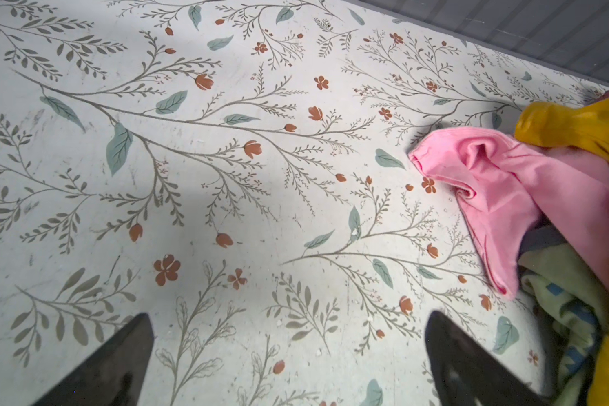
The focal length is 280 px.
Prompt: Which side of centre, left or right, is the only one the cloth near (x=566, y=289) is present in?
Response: right

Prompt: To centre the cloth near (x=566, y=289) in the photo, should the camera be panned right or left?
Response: right

